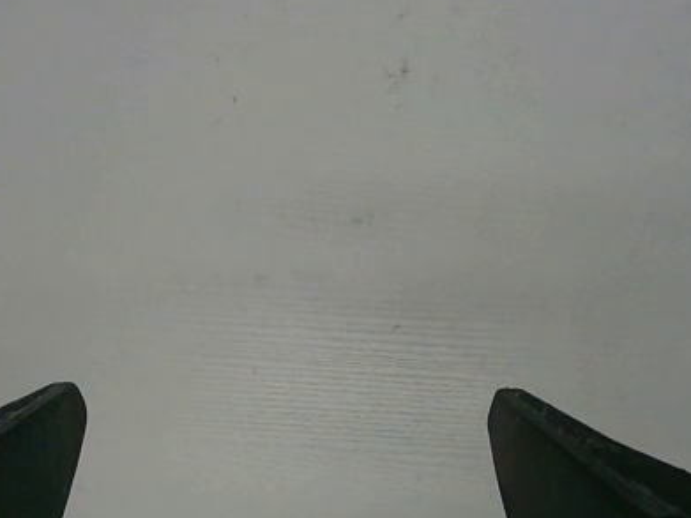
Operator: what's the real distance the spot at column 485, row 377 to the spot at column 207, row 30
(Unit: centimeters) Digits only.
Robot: 25.1
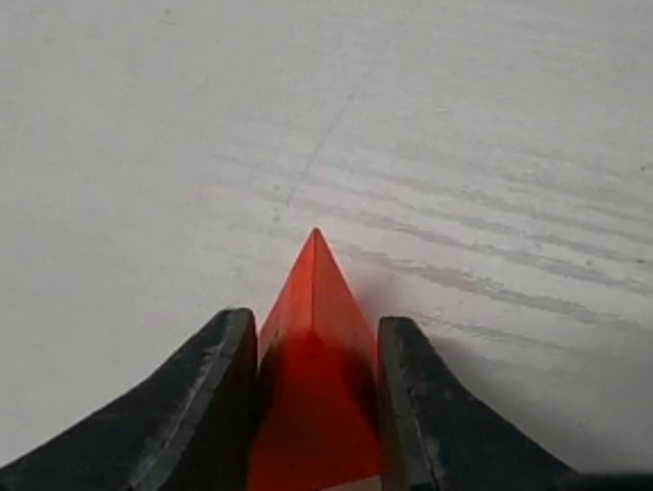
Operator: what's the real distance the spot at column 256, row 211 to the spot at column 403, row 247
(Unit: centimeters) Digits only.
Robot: 3.1
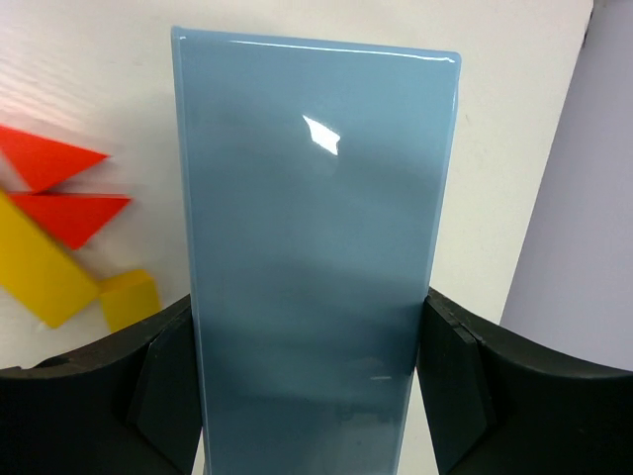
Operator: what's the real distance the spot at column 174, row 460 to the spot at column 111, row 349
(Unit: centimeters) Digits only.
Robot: 3.9
